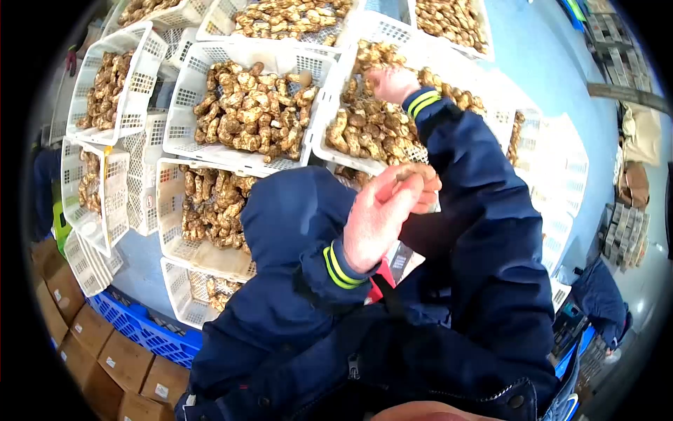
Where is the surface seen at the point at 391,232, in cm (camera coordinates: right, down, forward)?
(3.9, 2.1, 21.1)

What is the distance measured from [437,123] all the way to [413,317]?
14.24 inches

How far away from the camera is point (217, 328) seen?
204mm

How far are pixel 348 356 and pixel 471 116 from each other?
1.079 feet

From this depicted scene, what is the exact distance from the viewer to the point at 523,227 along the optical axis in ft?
0.676

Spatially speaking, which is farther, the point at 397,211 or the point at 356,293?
the point at 356,293

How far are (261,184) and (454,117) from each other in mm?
288

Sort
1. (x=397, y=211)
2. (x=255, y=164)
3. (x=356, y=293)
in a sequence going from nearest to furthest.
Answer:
(x=397, y=211) → (x=356, y=293) → (x=255, y=164)

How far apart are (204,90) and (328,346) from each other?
789mm

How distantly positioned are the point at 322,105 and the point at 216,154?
36.0cm

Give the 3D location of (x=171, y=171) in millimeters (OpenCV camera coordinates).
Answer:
(-592, -129, 509)

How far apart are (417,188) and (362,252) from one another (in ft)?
0.283

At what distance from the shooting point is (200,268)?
0.558 meters

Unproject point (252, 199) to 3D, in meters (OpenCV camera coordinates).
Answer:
(-0.137, -0.015, 0.274)

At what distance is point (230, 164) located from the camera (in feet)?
1.683

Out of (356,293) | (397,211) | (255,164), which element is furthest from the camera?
(255,164)

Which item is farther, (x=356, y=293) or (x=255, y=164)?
(x=255, y=164)

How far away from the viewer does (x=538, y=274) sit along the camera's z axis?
16.4 cm

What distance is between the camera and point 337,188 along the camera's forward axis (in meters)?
0.310

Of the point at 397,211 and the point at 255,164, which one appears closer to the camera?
the point at 397,211

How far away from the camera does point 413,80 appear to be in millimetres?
334

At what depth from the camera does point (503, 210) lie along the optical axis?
0.221 meters

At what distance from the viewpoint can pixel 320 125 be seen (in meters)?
0.421
